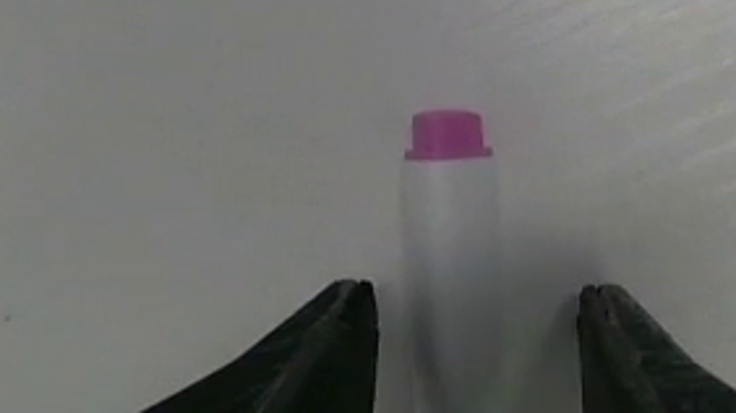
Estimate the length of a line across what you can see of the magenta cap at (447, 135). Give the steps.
Physical size ≈ 1.0 cm
Endpoints: (413, 135), (484, 135)
Size in the image = 484 - 413 = 71 px
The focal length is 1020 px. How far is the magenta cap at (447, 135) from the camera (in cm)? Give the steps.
Distance from the camera = focal length × physical size / size in the image = 1020 × 1.0 / 71 = 14.4 cm
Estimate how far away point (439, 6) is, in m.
0.145
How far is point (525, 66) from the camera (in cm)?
14.4
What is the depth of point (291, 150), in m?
0.149
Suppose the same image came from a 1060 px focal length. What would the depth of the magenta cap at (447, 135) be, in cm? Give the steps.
Distance from the camera = focal length × physical size / size in the image = 1060 × 1.0 / 71 = 14.9 cm
